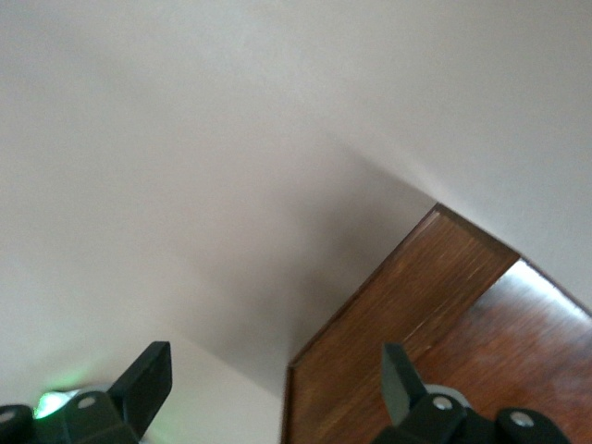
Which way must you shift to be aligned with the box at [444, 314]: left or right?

Hmm, right.

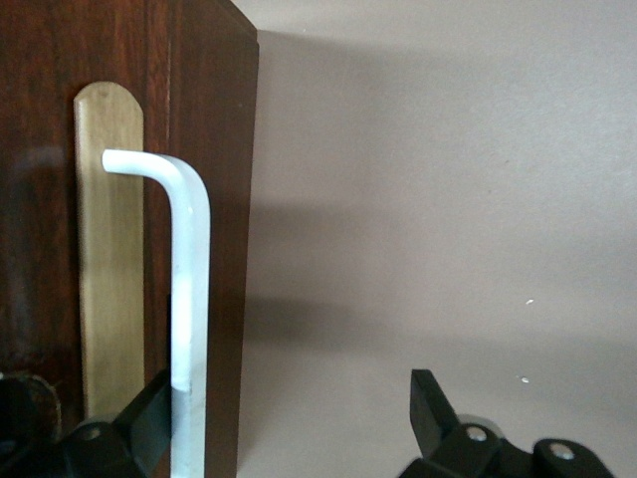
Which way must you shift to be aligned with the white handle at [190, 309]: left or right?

Hmm, left.

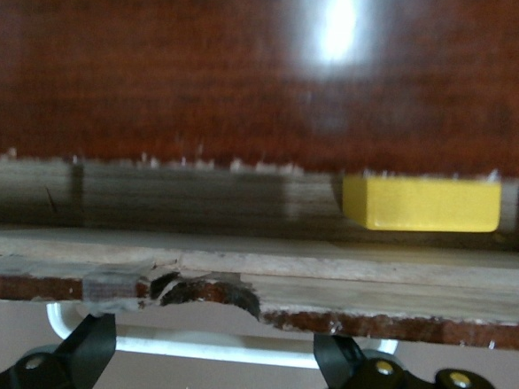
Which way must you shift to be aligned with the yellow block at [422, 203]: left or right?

Hmm, right.

